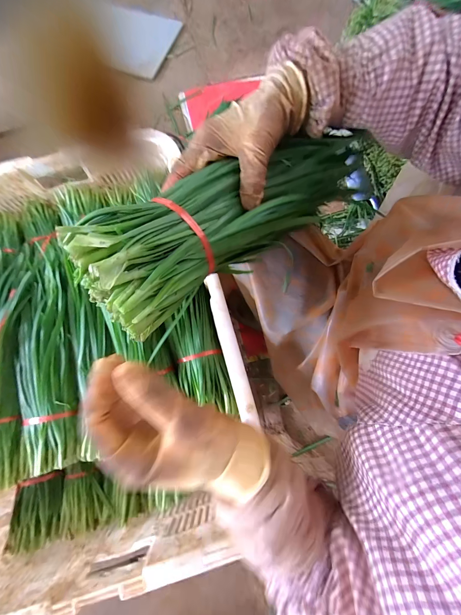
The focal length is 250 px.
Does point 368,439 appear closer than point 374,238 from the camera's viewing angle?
Yes

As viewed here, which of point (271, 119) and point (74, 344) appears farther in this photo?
point (74, 344)

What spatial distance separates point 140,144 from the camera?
1.536 ft

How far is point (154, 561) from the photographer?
30.2 cm

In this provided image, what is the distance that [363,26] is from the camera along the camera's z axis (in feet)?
2.76

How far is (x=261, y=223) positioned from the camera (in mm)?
244

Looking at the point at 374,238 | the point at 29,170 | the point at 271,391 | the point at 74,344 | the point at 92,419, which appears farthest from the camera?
the point at 271,391

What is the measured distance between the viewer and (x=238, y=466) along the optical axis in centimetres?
17.7

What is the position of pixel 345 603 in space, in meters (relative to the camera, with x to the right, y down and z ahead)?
(0.084, 0.217, 0.179)

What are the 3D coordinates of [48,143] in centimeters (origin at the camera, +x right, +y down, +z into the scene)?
(-70.3, -63.5, 95.0)

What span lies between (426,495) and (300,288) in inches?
9.71

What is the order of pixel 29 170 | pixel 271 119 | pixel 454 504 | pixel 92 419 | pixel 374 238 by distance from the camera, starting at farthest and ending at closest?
pixel 29 170 → pixel 374 238 → pixel 271 119 → pixel 92 419 → pixel 454 504

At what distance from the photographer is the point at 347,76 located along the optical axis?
0.22 m

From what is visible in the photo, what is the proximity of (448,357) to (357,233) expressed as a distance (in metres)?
0.69

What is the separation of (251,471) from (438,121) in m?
0.38

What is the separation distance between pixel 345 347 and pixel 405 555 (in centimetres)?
18.5

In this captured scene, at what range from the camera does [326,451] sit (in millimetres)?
636

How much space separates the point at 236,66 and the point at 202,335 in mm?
1208

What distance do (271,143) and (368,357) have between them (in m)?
0.24

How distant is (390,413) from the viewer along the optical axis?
0.19 metres

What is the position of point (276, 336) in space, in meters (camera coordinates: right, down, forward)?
(0.068, 0.044, 0.366)

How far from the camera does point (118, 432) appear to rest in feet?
0.56

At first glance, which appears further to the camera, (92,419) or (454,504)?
(92,419)
